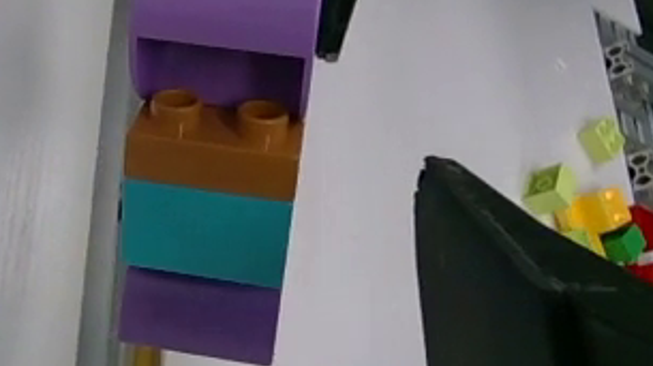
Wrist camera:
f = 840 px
For a loop over y counting down from height-1 in top-left-origin pixel coordinates, which is reached first, the teal lego at pixel (219,236) or the purple lego at pixel (172,311)? Answer: the purple lego
Suppose someone pokes the teal lego at pixel (219,236) so it slides left in the picture; does it go away from the centre or toward the centre of the frame? Answer: away from the centre
